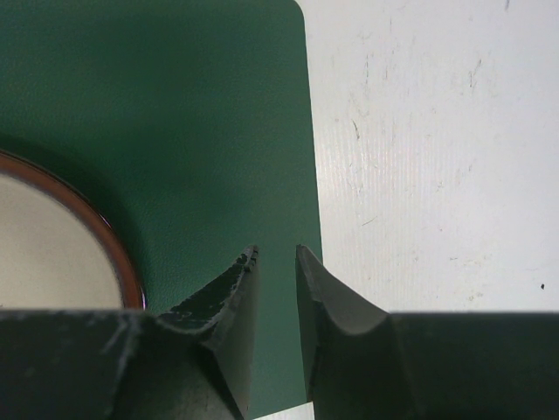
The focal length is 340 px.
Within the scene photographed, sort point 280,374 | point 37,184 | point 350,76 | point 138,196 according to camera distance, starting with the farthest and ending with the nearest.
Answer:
point 280,374 > point 350,76 > point 138,196 > point 37,184

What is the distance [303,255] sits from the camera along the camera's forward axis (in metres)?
0.129

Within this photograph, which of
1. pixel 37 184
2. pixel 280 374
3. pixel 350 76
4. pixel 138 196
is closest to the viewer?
pixel 37 184

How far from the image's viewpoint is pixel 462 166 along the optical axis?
269 millimetres

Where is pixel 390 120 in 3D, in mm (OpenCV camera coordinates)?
(79, -66, 244)

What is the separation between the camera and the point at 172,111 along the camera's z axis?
20.3cm

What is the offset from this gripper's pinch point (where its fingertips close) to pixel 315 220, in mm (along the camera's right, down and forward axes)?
(26, -12, 95)

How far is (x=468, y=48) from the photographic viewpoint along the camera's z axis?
9.80 inches

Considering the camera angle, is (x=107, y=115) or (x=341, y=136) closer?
(x=107, y=115)

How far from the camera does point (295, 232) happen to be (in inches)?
9.52

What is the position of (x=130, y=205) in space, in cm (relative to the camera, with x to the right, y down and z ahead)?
(-9.2, -0.4, 20.8)

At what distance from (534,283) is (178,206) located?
1.087ft

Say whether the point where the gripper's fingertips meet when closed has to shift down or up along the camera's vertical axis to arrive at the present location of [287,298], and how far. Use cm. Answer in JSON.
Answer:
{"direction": "down", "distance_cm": 4.6}

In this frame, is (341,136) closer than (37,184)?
No

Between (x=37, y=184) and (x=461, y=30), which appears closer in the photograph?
(x=37, y=184)

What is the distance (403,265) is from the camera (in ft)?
0.900

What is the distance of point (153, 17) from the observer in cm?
19.1

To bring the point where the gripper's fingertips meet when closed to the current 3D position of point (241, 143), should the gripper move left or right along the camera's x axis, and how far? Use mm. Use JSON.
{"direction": "left", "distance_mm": 24}

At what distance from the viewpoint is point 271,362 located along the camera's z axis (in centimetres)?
26.0

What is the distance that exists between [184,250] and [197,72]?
0.112m

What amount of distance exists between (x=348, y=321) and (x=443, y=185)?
23.3 cm

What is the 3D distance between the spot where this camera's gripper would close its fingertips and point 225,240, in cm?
8.7

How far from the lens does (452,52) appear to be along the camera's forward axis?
0.808 ft

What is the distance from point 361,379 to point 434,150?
24.5cm

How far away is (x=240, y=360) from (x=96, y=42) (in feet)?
0.618

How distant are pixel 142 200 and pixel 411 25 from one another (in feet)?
0.708

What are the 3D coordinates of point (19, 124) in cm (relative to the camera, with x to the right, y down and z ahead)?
(-14.3, -4.8, 18.4)
